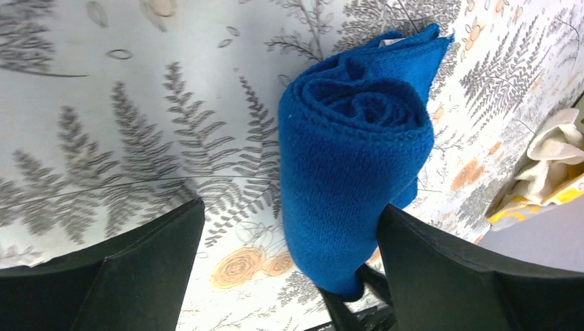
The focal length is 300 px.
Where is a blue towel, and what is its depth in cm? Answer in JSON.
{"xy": [357, 134], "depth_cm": 10.7}
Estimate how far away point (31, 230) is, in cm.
11.1
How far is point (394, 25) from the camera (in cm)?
15.7
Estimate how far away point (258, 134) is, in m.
0.146
